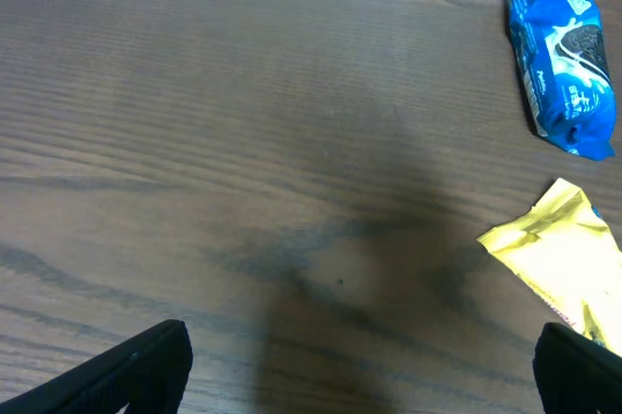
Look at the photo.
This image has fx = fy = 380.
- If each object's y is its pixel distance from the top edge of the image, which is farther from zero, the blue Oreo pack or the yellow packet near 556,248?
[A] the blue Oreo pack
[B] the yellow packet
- B
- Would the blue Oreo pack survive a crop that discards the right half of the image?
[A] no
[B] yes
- A
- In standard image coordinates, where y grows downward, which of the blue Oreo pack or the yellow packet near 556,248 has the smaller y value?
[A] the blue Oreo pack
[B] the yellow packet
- A
